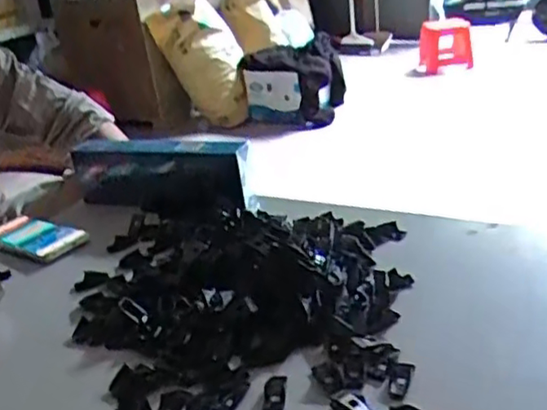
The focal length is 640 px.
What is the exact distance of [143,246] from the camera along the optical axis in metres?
0.828

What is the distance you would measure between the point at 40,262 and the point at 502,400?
0.592 m

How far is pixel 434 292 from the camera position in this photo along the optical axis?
66.9 cm

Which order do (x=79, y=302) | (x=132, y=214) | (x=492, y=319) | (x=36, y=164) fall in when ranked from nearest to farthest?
(x=492, y=319)
(x=79, y=302)
(x=132, y=214)
(x=36, y=164)

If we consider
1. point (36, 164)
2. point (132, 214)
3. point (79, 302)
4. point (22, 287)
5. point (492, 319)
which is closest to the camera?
point (492, 319)

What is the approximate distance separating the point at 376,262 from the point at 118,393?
317mm

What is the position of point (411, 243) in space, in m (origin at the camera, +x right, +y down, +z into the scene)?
(0.163, 0.045, 0.751)

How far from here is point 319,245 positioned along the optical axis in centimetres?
70.4

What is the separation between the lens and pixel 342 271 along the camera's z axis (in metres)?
0.667

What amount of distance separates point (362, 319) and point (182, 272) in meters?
0.208

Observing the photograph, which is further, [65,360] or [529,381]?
[65,360]

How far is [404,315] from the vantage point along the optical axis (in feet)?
2.071

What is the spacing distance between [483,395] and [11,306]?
54.4cm

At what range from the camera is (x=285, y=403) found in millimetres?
542

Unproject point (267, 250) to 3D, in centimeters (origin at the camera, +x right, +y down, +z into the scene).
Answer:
(-0.6, 4.9, 67.9)

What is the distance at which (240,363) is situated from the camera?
595 mm

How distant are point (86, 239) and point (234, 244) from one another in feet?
0.931

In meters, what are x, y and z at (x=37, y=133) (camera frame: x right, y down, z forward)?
(-0.437, -0.132, 1.177)

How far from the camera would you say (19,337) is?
27.78 inches

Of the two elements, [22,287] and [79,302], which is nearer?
[79,302]

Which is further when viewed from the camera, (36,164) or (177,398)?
(36,164)

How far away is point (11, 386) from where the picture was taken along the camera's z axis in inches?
25.16

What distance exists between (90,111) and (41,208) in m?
0.234
